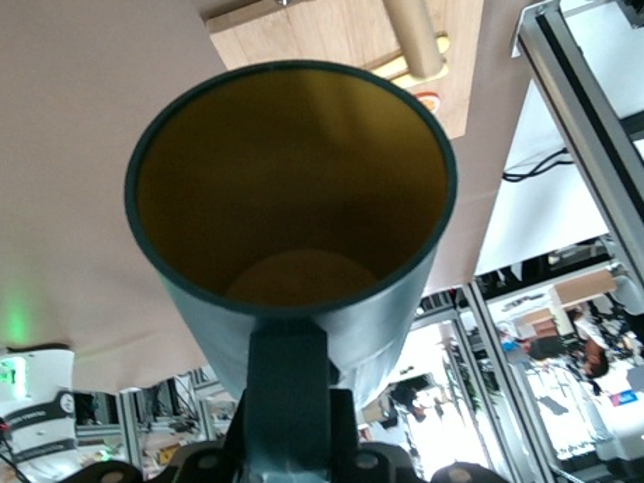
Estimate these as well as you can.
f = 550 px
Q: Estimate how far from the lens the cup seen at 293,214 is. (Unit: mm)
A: 191 millimetres
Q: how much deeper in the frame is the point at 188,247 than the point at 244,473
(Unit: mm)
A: 42 millimetres
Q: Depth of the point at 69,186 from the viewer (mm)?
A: 607 millimetres
